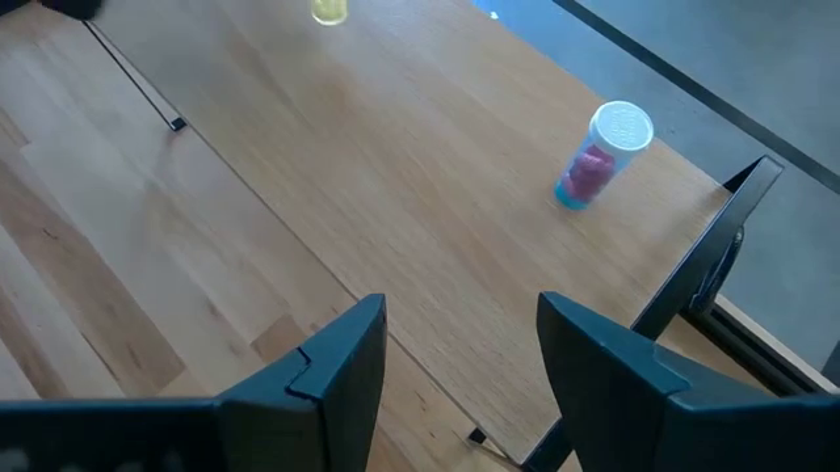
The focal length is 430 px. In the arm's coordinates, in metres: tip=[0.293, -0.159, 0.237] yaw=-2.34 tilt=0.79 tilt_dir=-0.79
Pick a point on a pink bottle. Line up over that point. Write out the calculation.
Pink bottle: pixel (620, 137)
Going straight down, the gripper lands at: (444, 365)
Offset right in the picture: about 0.074 m
Offset up in the picture: about 0.089 m
Picture right, in the arm's axes = (cos(yaw), sin(yaw)) = (cos(-2.34), sin(-2.34)) = (-0.696, -0.718)
Picture up, in the arm's axes = (-sin(yaw), cos(yaw)) = (0.718, -0.696)
Move = offset right * picture right + offset up * picture up = 0.074 * (-0.696, -0.718) + 0.089 * (0.718, -0.696) = (0.012, -0.115) m
New position = tip + move = (0.293, -0.159) + (0.012, -0.115) = (0.305, -0.274) m
Length of the move = sqrt(0.012^2 + (-0.115)^2) = 0.116 m
Lined up before the move (within 0.02 m)? 0.116 >= 0.02, so no
